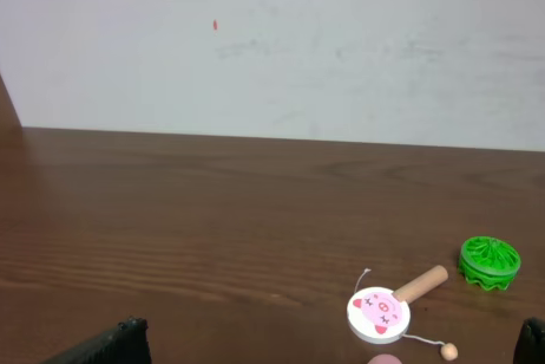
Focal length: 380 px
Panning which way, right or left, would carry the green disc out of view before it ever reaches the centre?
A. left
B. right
A

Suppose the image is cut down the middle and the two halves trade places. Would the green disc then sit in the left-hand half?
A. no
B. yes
B

